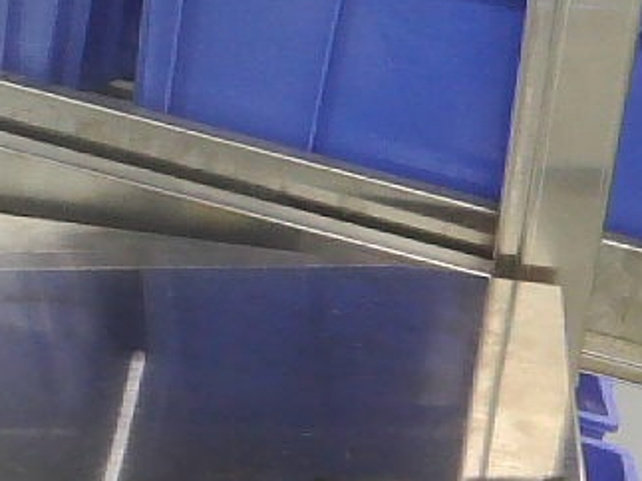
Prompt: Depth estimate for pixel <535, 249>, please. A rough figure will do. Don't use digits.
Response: sixty centimetres

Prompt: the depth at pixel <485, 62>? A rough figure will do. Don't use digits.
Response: sixty-four centimetres

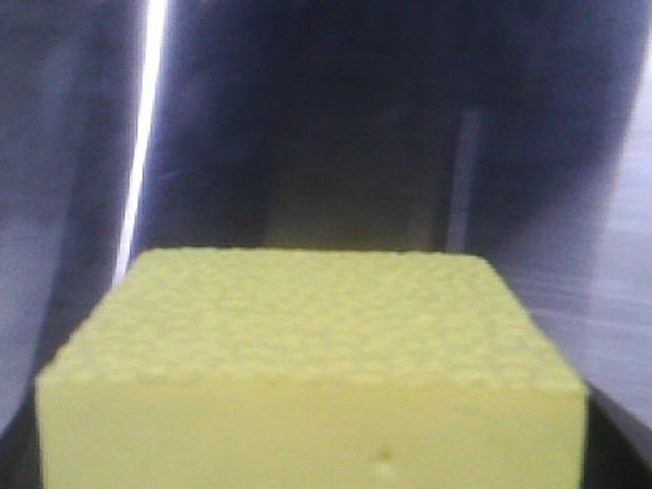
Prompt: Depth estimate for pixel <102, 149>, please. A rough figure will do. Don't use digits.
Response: twenty centimetres

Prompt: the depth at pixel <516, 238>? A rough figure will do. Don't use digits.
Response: twenty centimetres

